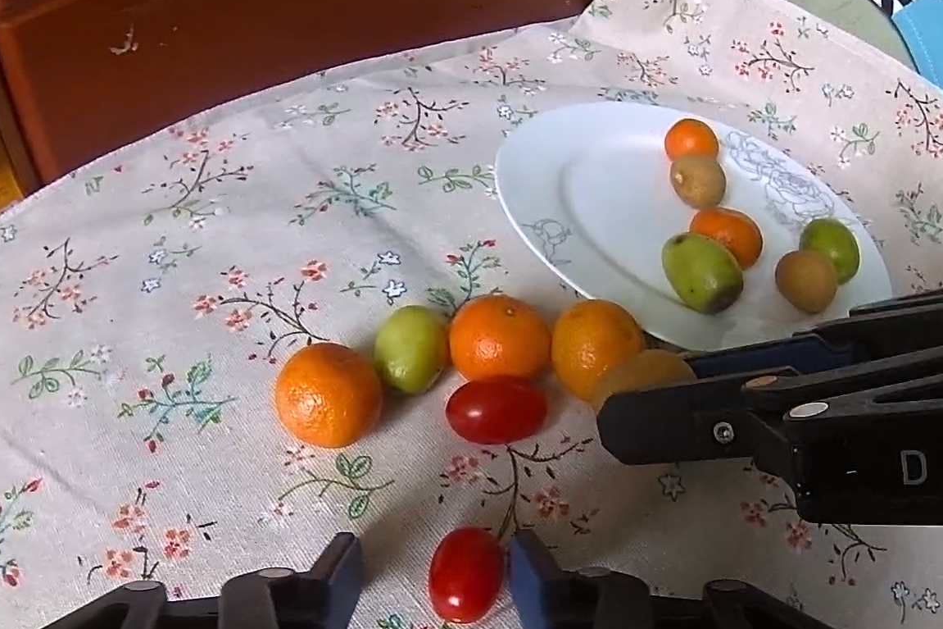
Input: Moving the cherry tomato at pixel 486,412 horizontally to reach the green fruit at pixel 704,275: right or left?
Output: Right
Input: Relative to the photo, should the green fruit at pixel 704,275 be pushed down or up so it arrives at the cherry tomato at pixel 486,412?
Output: Down
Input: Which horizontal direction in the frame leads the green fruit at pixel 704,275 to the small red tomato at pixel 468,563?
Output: Left
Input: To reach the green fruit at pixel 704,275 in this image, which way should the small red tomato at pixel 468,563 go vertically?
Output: Up
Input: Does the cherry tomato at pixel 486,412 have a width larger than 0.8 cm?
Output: Yes
